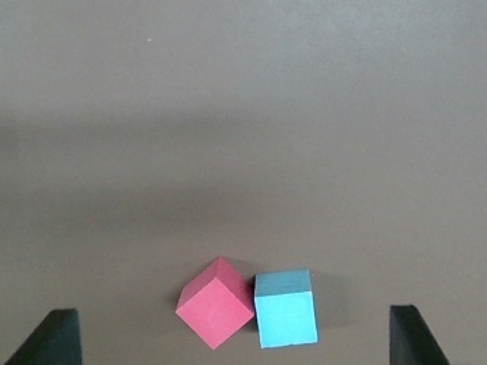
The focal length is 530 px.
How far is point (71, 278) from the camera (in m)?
0.61
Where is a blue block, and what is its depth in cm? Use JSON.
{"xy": [284, 293], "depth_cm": 55.8}
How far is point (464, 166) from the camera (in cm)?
59.1
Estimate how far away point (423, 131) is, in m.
0.58
